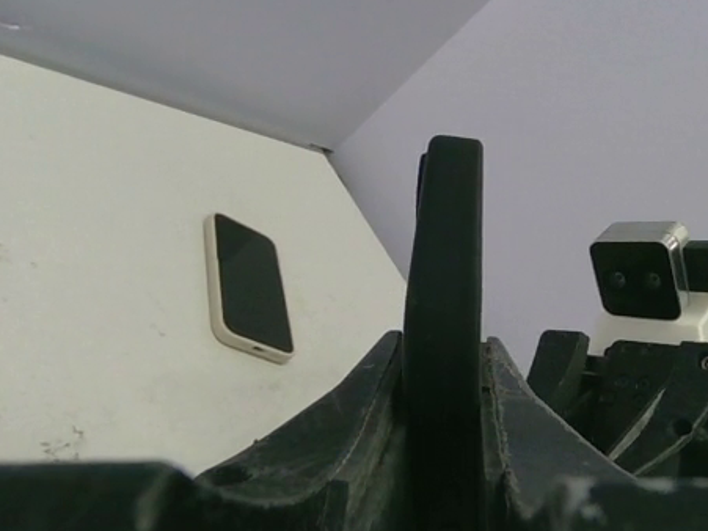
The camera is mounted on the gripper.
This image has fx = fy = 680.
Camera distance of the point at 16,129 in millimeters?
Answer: 555 millimeters
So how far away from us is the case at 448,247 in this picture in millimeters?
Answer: 115 millimeters
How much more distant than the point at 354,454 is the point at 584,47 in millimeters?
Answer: 736 millimeters
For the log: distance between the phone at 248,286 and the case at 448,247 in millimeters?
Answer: 506 millimeters
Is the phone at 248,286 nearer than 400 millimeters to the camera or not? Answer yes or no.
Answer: no
